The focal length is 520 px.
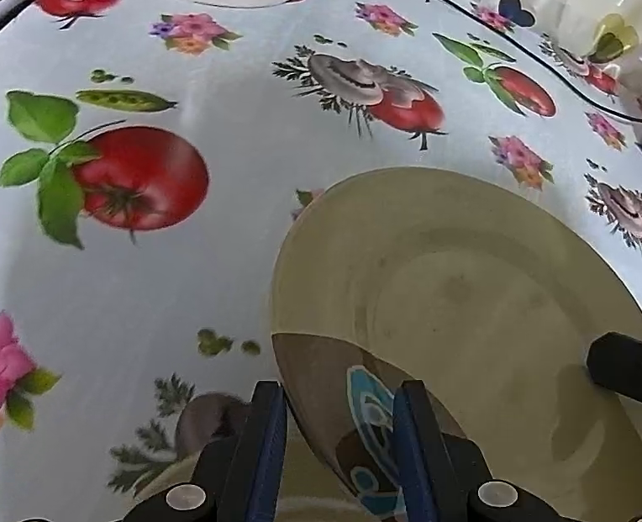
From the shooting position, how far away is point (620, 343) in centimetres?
15.3

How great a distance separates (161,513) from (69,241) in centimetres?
16.2

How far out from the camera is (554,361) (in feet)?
0.560

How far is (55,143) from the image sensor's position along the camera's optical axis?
229 mm

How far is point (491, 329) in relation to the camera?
0.563 feet

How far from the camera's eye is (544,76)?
468 millimetres

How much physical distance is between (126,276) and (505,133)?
0.290 meters

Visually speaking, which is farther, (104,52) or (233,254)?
(104,52)

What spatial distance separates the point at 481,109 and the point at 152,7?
0.256 metres

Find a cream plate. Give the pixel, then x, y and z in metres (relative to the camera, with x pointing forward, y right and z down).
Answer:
[472, 308], at (0.172, 0.052, 0.016)

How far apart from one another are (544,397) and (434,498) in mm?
104

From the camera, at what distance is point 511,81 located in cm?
42.9

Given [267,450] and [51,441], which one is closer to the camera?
[267,450]

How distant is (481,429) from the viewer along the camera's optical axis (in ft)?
0.507

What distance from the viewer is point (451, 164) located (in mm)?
317

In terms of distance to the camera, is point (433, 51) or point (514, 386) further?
point (433, 51)

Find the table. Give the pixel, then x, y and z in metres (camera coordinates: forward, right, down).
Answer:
(2,224), at (0.196, -0.140, -0.016)

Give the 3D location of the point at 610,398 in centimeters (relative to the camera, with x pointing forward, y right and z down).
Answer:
(16.1, 10.4, 4.9)

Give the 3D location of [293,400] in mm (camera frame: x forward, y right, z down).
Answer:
(120, -7, 33)
